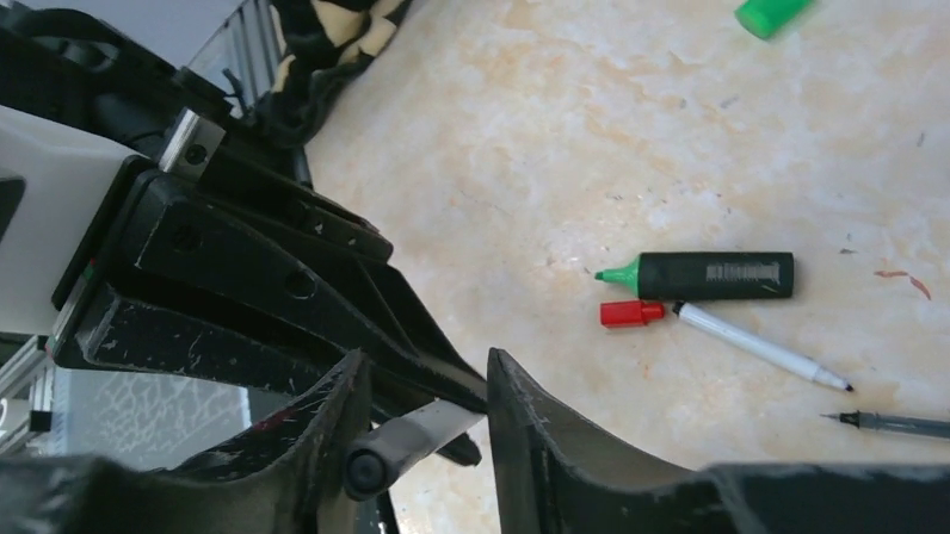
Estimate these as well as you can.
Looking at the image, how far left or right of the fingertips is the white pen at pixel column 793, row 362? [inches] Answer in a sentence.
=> Measured left/right from the fingertips, the white pen at pixel column 793, row 362 sits 6.7 inches right.
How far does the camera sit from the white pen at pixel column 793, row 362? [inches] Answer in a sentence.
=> Seen from the camera, the white pen at pixel column 793, row 362 lies at a depth of 9.6 inches.
